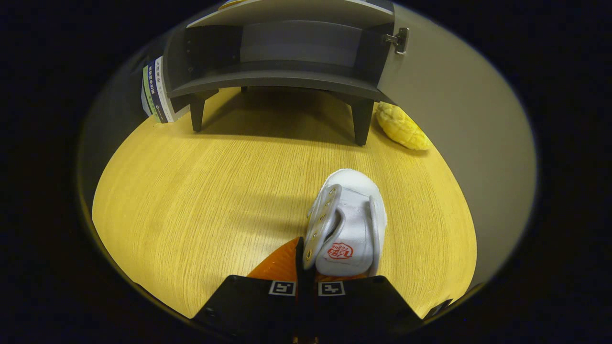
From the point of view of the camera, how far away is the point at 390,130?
0.884ft

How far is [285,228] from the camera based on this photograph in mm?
167

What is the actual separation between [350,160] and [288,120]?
0.165 m

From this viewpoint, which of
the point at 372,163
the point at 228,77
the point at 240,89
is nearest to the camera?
the point at 228,77

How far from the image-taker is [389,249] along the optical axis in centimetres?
15.2

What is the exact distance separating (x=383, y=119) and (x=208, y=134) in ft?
1.181

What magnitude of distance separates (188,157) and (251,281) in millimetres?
270

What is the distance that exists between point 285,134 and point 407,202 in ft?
0.795

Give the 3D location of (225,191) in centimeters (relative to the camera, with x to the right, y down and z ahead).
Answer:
(-11.5, 2.1, 19.0)

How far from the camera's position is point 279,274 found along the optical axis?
8.2 cm

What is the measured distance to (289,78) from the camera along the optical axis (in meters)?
0.159

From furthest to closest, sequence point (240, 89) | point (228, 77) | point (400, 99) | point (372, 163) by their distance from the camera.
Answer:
point (240, 89)
point (372, 163)
point (228, 77)
point (400, 99)

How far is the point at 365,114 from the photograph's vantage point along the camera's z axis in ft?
0.731

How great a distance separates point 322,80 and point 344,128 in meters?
0.147

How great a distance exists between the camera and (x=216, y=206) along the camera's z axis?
6.94 inches

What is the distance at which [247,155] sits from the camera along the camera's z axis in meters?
0.235

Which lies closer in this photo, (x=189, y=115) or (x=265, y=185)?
(x=265, y=185)

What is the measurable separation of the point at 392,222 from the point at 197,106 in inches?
15.52

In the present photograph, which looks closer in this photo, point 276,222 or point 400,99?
point 400,99

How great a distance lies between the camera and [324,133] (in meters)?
0.280

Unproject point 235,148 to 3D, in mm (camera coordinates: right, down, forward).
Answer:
(-127, -59, 243)

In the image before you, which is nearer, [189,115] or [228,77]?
[228,77]

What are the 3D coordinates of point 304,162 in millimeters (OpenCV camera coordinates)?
(-8, -27, 231)
